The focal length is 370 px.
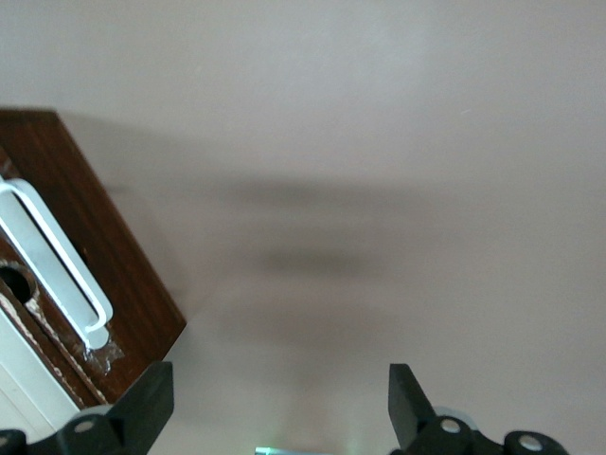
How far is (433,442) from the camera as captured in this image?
0.098m

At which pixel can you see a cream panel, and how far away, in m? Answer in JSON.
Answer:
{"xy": [19, 389], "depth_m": 0.338}

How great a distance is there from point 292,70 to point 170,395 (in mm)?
394

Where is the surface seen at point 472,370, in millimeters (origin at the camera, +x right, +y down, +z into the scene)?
(262, 215, 572)

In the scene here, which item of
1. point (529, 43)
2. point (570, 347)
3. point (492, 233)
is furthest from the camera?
point (570, 347)

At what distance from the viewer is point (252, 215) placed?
0.511 metres

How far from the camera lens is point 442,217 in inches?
19.35

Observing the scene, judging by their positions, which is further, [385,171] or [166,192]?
[166,192]

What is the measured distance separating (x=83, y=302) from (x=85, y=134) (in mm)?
228

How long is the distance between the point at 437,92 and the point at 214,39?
27.4 cm

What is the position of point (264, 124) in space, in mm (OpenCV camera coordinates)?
(-52, -137, 466)

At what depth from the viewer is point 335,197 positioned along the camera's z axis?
49.4 cm

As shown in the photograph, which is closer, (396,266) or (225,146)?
(225,146)

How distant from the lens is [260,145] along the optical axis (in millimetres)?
476

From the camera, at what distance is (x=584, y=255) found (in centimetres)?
49.6

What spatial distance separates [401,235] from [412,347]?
0.610ft

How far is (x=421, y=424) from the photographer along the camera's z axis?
0.366 ft

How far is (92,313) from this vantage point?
1.357ft
